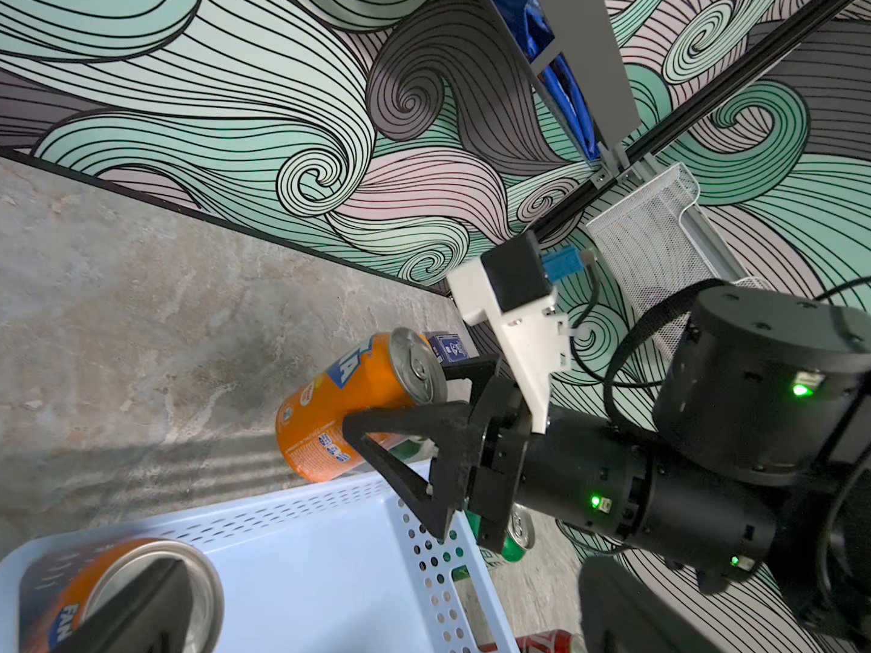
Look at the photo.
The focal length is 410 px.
The remaining forward travel before the fingers are even with the orange can @ (x=388, y=373) is 14.4 centimetres.
The side of the gripper that the red can @ (x=554, y=650) is on is the right.
As shown by the wrist cam, the gripper reaches the red can @ (x=554, y=650) in aim by moving down.
The depth at the red can @ (x=554, y=650) is 35.7 centimetres.
